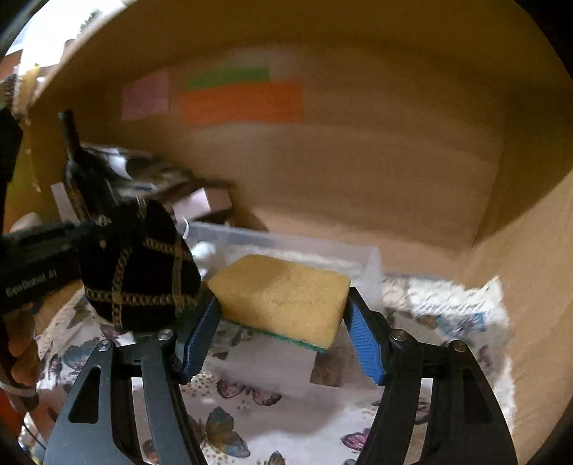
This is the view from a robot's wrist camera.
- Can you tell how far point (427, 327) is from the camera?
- Roughly 8.3 inches.
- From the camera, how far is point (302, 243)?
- That's 9.8 inches.
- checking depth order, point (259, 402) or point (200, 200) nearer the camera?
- Point (259, 402) sits closer.
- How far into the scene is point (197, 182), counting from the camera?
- 12.9 inches.
